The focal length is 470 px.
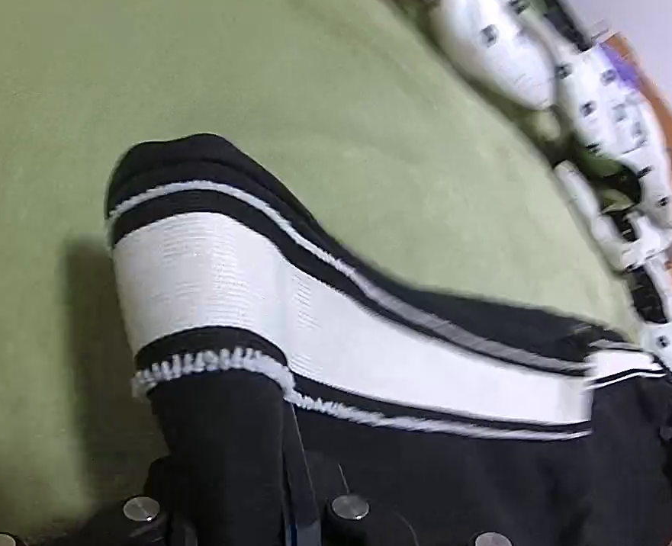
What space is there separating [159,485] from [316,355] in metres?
0.072

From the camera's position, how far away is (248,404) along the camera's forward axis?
0.312ft

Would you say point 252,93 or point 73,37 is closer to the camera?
point 73,37

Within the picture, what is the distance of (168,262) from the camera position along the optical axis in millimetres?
102

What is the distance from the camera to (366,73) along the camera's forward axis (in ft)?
1.116

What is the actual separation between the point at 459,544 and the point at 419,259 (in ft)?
0.611

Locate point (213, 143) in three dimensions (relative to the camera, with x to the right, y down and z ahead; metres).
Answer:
(-0.031, -0.035, 0.119)

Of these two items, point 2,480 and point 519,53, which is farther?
point 519,53

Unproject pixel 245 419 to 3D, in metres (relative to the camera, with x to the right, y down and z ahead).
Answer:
(-0.018, 0.030, 0.093)

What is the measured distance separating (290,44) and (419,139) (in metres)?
0.120

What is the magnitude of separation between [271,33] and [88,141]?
0.178m

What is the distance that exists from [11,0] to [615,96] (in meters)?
0.892

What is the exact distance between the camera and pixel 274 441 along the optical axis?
0.306 feet

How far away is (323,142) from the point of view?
0.789ft

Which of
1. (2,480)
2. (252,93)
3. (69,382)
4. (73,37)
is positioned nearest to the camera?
(2,480)

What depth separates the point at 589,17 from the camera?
1347 millimetres

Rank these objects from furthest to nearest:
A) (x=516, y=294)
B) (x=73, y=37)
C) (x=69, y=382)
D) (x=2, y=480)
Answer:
(x=516, y=294) → (x=73, y=37) → (x=69, y=382) → (x=2, y=480)

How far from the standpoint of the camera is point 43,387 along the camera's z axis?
0.308 ft

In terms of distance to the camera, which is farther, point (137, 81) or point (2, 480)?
point (137, 81)

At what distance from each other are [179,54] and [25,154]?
0.342ft

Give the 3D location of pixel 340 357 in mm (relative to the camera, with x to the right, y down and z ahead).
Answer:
(2, 28, 154)

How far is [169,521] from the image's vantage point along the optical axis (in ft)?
0.242

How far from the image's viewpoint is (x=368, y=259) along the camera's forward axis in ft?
0.704
